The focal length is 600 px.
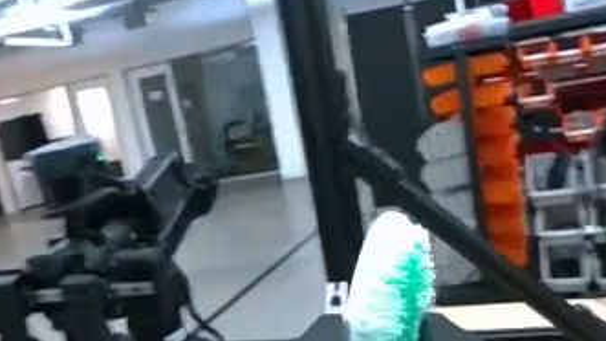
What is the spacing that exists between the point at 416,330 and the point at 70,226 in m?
0.468

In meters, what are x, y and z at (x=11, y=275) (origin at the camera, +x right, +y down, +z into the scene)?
(-0.230, 0.084, 0.468)

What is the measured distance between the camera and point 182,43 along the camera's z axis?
564.7 cm

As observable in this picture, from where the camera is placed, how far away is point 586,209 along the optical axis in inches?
77.51

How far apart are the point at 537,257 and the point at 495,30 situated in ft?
2.950

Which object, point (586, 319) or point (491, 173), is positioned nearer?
point (586, 319)

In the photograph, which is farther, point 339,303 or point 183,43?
point 183,43

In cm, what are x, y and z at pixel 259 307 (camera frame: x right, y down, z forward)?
(-24.6, 76.8, 328.0)

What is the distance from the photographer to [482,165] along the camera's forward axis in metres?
2.503

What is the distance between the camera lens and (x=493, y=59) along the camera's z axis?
2.409m

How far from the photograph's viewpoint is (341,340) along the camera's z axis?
0.296 ft

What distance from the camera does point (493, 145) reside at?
246.7 cm

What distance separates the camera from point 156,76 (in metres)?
5.653

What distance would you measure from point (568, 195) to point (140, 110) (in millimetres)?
4438

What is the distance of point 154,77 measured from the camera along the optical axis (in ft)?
18.538

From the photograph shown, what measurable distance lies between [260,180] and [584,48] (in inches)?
164.04

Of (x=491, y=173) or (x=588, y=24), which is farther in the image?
(x=491, y=173)

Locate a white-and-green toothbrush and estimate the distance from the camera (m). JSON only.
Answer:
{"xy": [383, 336], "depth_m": 0.099}
